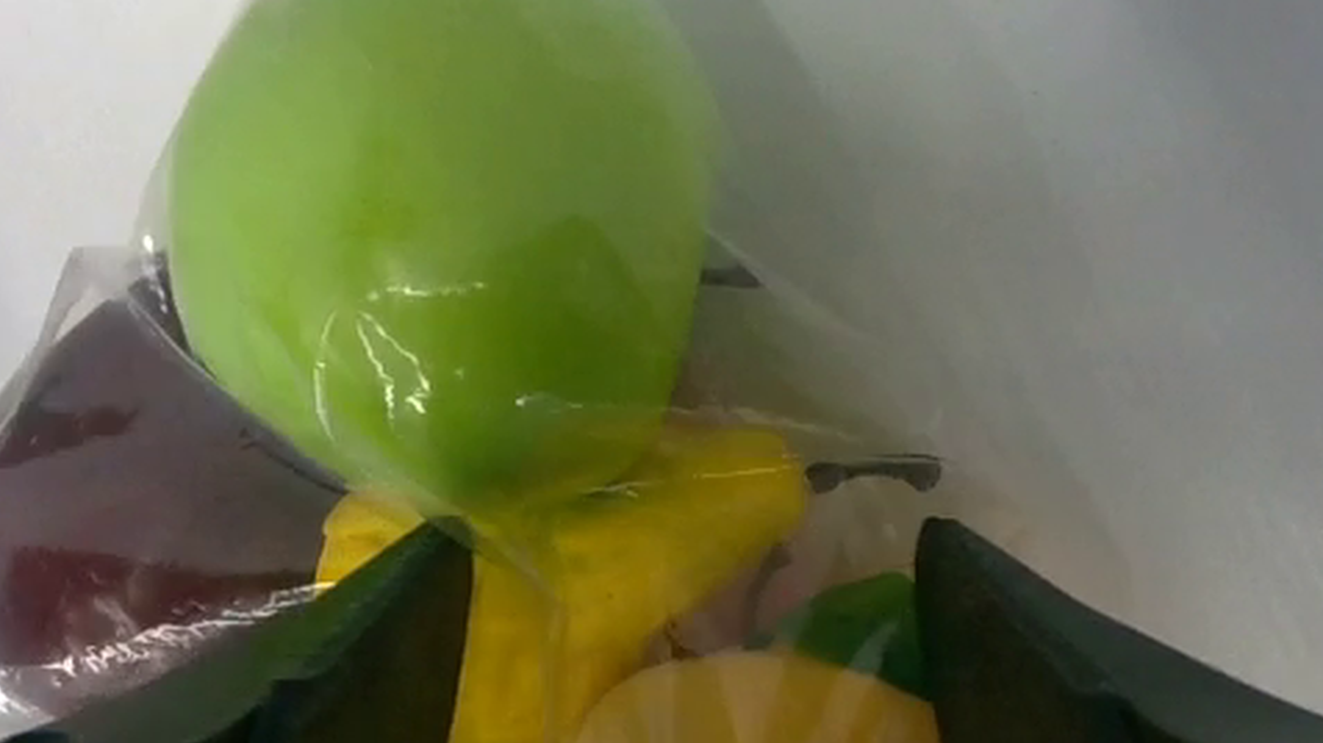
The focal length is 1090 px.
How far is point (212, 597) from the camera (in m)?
0.16
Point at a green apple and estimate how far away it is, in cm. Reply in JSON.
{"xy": [445, 167], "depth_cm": 11.5}
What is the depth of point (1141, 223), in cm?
15.4
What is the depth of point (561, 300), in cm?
12.0
